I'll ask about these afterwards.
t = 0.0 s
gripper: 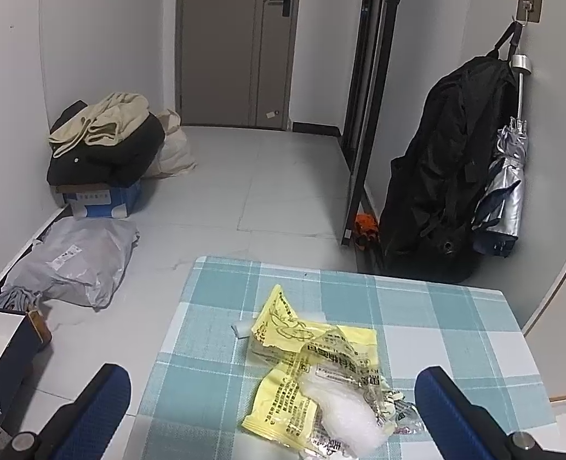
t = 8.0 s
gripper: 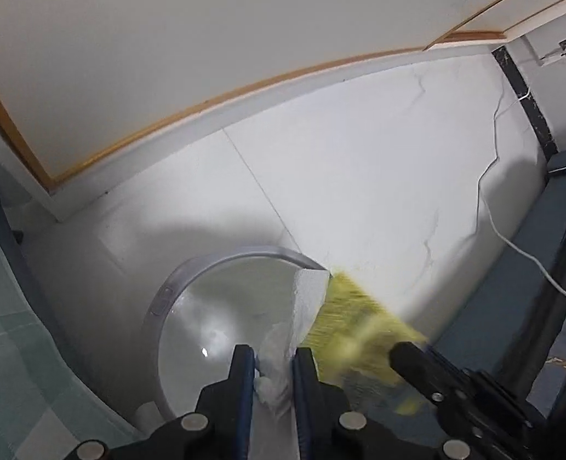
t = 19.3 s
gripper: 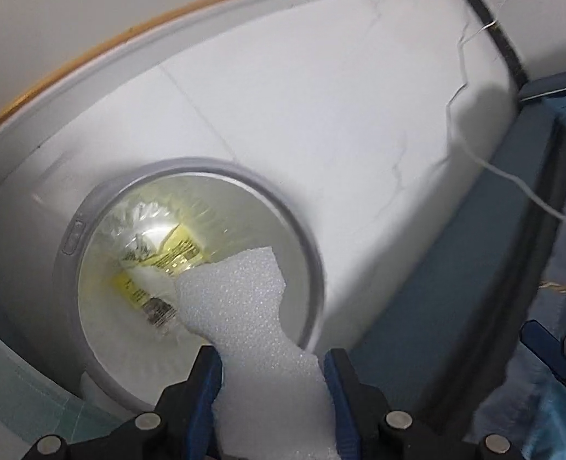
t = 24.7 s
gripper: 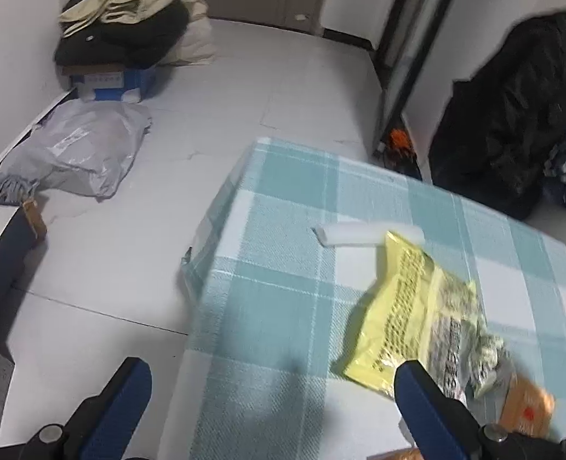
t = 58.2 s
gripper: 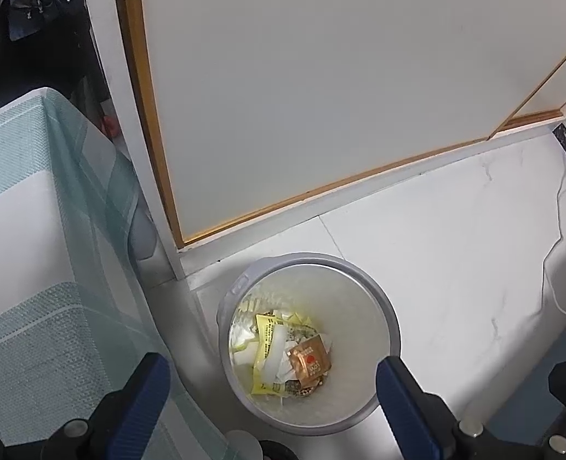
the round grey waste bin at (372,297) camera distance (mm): 384
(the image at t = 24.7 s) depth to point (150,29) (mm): 808
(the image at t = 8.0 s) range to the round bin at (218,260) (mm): 287
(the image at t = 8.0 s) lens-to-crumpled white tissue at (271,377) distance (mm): 116
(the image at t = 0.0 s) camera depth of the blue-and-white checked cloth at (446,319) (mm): 364
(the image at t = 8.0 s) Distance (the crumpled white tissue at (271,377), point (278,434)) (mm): 22
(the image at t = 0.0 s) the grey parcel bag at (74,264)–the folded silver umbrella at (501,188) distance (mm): 973
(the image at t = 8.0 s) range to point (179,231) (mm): 497
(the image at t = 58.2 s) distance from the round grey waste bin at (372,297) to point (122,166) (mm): 319
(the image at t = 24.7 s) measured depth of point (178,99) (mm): 1137
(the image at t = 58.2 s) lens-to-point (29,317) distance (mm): 120
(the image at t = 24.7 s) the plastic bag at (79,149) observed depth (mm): 692
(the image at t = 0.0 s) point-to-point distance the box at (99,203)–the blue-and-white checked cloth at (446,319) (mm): 1253
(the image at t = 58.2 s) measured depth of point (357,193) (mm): 662
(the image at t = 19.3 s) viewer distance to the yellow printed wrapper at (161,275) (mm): 409
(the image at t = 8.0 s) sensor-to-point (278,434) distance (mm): 108
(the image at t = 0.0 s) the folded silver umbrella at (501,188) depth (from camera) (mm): 414
